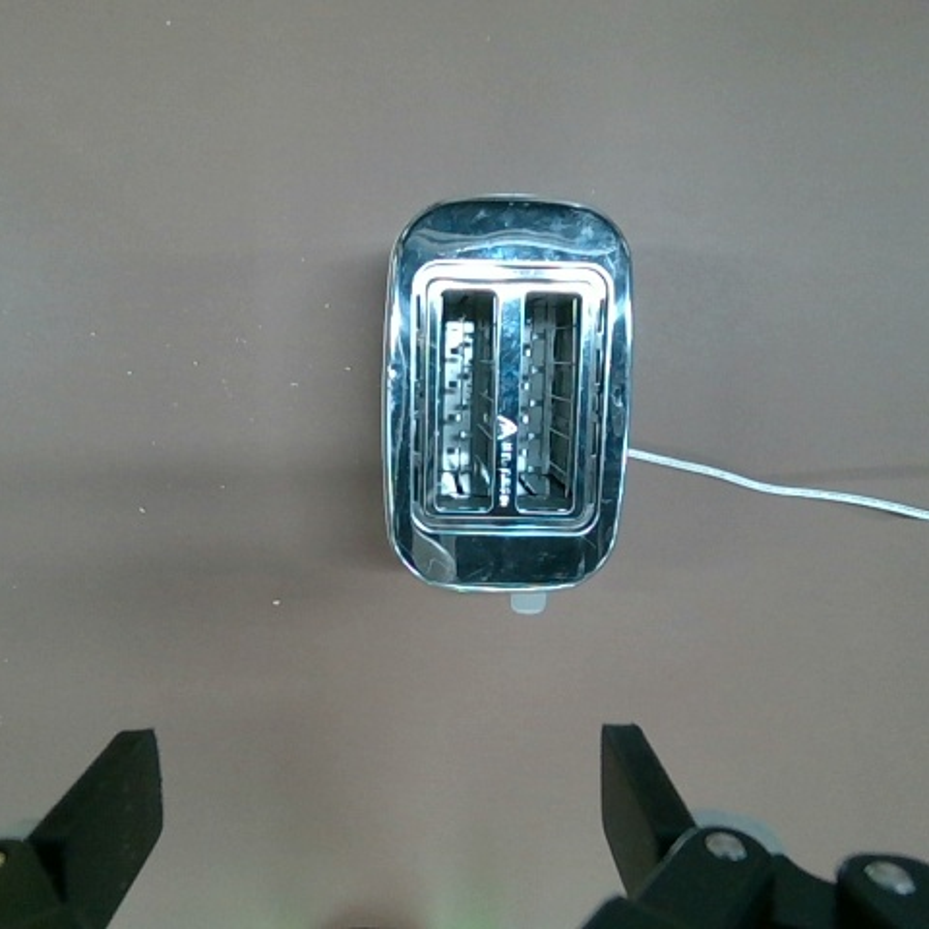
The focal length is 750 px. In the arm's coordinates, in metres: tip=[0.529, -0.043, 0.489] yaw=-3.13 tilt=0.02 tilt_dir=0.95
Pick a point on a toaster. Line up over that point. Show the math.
Toaster: pixel (506, 417)
Where the gripper would land: (415, 496)
Error right in the picture ≈ 0.058 m
Error up in the picture ≈ 0.049 m
Picture right, in the arm's axes = (cos(yaw), sin(yaw)) = (cos(-3.13), sin(-3.13)) = (-1.000, -0.012)
Picture up, in the arm's axes = (-sin(yaw), cos(yaw)) = (0.012, -1.000)
Move = error right * picture right + error up * picture up = 0.058 * (-1.000, -0.012) + 0.049 * (0.012, -1.000) = (-0.057, -0.050) m
Target = tip + move = (0.529, -0.043) + (-0.057, -0.050) = (0.472, -0.093) m
Length of the move = sqrt((-0.057)^2 + (-0.050)^2) = 0.076 m
Lined up before moving (within 0.02 m)? 0.076 >= 0.02, so no
